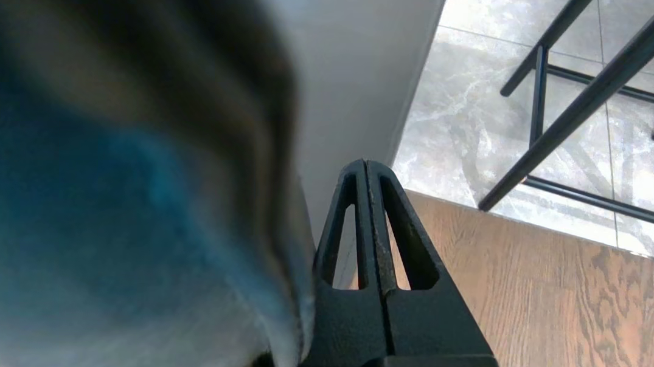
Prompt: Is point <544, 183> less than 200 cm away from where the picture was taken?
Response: yes

